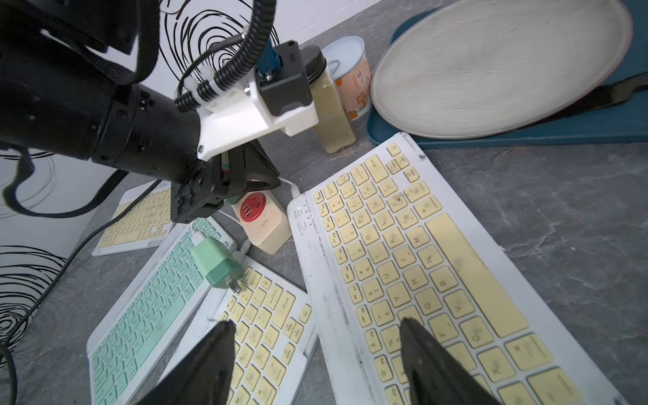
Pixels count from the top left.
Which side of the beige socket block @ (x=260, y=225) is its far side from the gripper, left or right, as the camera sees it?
left
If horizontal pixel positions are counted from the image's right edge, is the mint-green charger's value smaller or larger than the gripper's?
larger
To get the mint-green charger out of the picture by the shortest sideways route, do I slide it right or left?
left
